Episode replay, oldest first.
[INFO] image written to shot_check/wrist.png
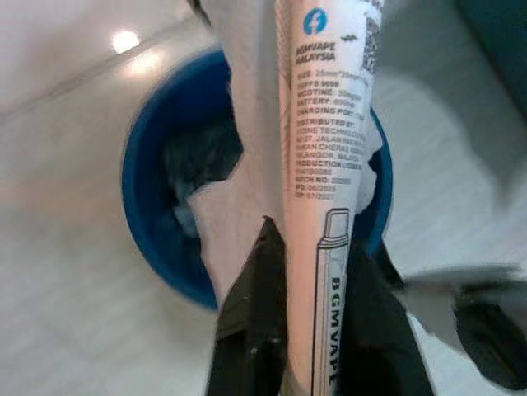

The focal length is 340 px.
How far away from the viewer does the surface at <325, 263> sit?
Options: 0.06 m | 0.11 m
0.06 m

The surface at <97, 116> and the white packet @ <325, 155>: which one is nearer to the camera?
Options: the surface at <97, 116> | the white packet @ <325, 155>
the white packet @ <325, 155>

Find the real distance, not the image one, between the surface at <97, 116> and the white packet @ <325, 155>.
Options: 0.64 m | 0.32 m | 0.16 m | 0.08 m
0.64 m

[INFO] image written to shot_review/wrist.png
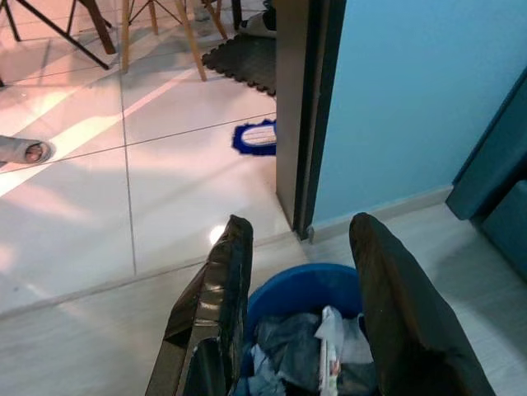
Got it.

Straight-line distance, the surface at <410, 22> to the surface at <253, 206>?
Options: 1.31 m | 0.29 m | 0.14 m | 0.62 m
0.62 m

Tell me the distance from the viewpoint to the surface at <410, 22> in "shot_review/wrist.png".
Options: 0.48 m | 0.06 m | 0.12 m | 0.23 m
0.48 m

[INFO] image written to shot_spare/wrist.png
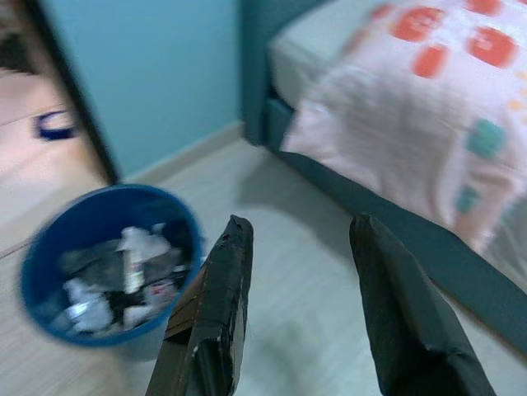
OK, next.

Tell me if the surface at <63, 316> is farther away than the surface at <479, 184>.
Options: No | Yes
Yes

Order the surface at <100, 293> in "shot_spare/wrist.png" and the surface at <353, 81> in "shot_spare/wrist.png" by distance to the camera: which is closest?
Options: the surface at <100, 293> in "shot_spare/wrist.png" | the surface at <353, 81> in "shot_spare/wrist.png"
the surface at <353, 81> in "shot_spare/wrist.png"

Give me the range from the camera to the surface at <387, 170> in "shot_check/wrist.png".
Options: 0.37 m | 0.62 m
0.37 m

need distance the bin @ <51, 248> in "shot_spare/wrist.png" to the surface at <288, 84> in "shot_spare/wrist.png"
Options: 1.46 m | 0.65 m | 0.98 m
0.65 m

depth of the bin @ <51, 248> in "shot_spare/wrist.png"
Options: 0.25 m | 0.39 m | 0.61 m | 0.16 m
0.61 m

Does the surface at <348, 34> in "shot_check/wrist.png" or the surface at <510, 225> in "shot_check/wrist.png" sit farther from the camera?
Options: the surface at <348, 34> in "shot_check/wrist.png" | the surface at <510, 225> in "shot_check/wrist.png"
the surface at <510, 225> in "shot_check/wrist.png"

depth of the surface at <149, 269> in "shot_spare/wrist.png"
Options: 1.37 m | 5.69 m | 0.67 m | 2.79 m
0.67 m

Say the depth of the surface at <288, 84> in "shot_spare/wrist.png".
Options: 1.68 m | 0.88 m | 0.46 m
0.88 m

